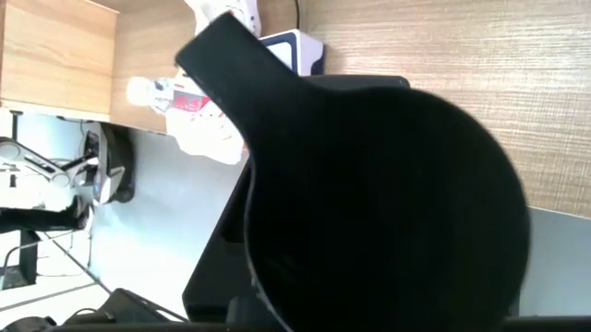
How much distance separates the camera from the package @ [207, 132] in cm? 50.2
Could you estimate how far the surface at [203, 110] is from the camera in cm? 47.5
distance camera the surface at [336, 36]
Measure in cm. 45.2
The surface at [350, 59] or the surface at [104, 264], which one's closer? surface at [350, 59]
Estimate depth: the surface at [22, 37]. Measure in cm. 73.4
